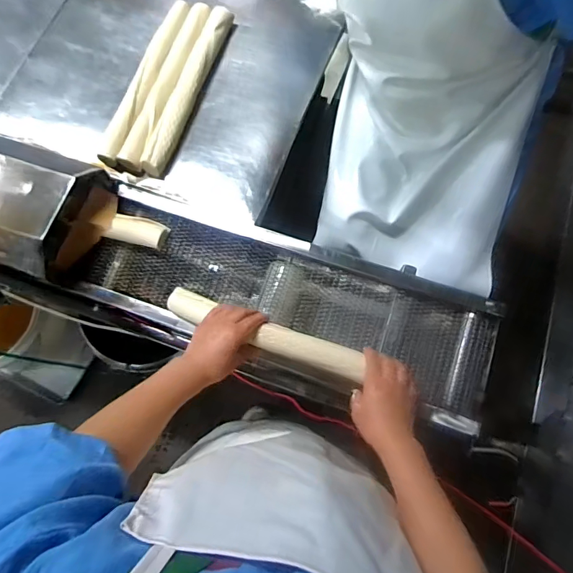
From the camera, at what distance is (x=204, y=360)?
60.1 cm

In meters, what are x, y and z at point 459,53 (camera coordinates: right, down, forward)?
(0.290, -0.389, 0.701)

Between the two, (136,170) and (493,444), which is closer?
(136,170)

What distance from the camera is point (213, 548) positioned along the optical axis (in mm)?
271

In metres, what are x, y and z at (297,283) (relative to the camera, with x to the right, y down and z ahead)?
(0.020, -0.005, 0.737)

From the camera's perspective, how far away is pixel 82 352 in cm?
142.8

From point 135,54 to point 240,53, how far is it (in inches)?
8.94

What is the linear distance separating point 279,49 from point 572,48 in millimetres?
1167

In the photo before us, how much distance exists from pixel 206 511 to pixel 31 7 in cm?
111.7

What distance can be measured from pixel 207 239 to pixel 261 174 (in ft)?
0.523

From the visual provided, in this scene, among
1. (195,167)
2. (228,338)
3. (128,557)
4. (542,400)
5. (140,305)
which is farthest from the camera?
(542,400)

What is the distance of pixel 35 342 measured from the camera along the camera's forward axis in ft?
3.983

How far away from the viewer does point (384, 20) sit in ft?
2.350

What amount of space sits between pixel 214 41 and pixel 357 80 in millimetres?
313

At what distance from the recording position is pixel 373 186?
2.911ft

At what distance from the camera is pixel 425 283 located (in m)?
0.722

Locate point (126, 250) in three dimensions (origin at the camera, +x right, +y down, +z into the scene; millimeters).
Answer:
(-292, -66, 764)

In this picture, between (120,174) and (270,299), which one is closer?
(270,299)

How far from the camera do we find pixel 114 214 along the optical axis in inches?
29.26

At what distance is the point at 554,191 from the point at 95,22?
143.7cm

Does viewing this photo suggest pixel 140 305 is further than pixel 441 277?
No

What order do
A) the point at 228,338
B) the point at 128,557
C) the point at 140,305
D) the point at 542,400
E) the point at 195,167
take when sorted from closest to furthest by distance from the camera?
the point at 128,557
the point at 228,338
the point at 140,305
the point at 195,167
the point at 542,400

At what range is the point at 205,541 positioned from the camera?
0.900 feet
